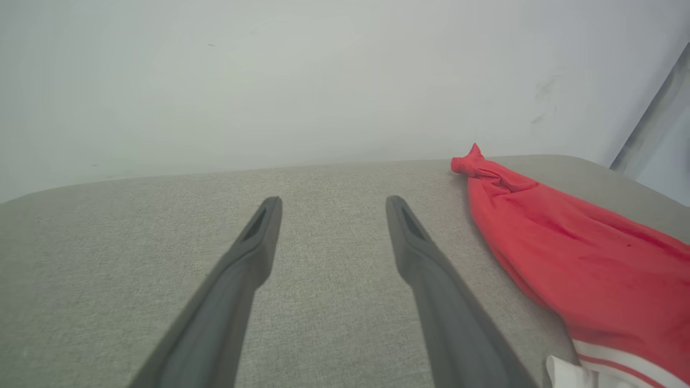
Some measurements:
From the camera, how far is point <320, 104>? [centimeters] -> 57.8 centimeters
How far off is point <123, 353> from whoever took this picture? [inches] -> 6.8 inches
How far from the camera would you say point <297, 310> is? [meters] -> 0.208 meters
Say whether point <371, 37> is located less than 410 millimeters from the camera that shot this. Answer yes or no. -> no
